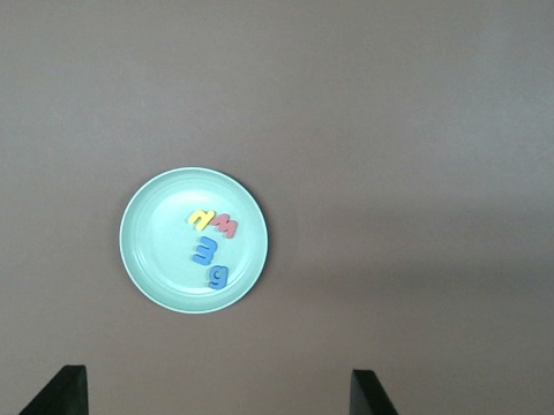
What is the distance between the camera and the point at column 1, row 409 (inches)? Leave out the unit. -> 24.8
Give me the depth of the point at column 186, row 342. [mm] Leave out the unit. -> 629
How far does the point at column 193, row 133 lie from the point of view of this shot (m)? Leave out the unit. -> 0.602
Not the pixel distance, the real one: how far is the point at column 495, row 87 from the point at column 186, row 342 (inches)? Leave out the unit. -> 21.6
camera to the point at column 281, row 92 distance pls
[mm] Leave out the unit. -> 602
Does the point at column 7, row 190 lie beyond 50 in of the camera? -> No.
